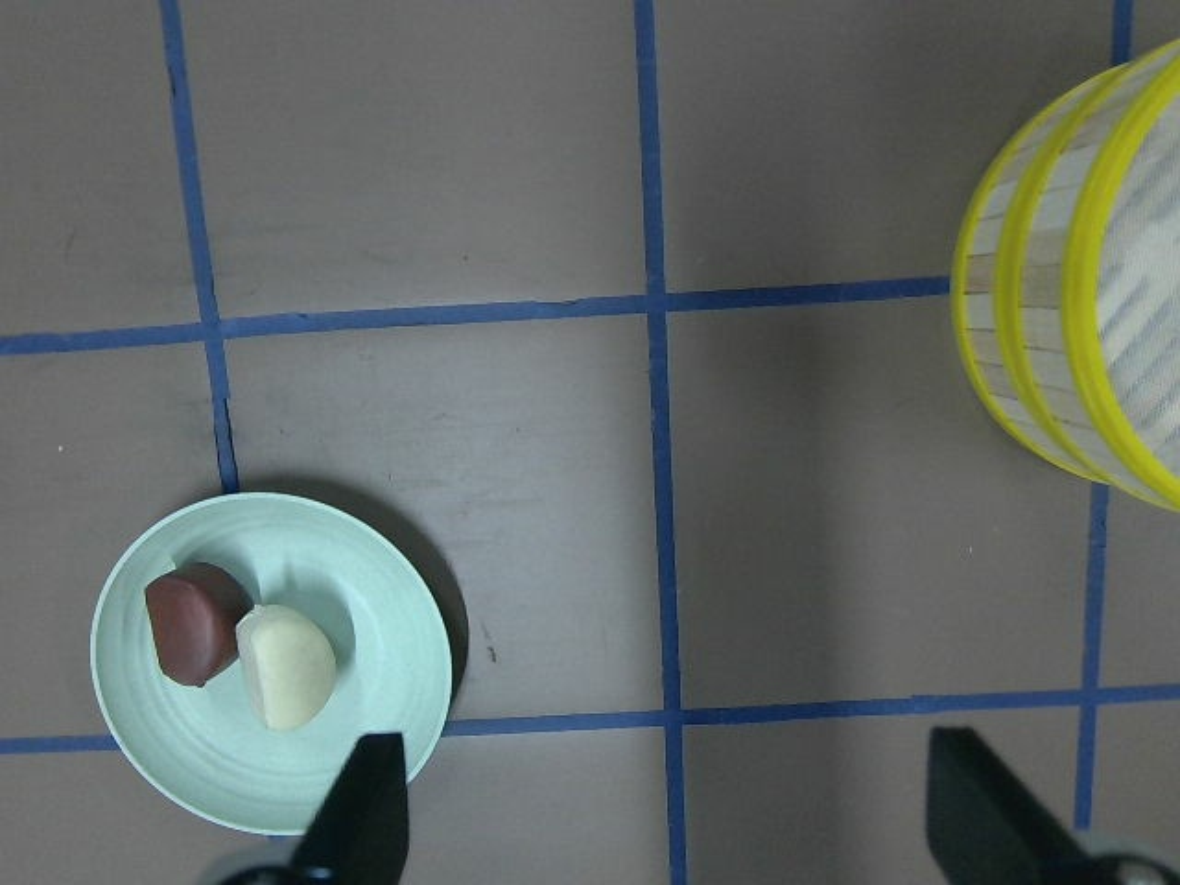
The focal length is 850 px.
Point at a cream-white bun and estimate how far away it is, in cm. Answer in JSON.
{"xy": [290, 664], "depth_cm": 44.7}
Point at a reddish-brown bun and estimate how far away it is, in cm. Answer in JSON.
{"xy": [190, 624], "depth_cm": 45.0}
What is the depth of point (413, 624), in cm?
48.0
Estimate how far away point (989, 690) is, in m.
0.493
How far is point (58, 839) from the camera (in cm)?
51.9
